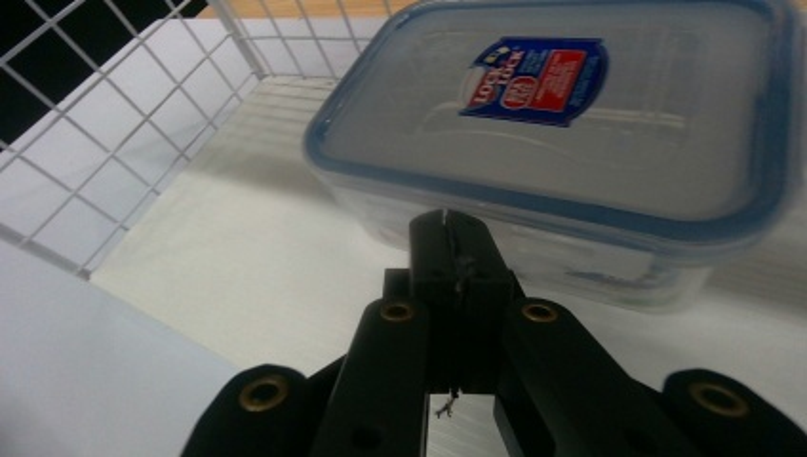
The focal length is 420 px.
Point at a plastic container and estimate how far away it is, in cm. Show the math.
Position in the image: (560, 122)
Edges: (307, 149), (798, 156)
Span in the image = √((798 − 307)² + (156 − 149)²) = 491 px
Real span ≈ 11.5 cm
Depth = focal length × real span / span in the image = 420 × 11.5 / 491 = 9.8 cm
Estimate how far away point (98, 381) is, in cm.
18.7
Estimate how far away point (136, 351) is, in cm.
19.0
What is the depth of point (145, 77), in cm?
35.2
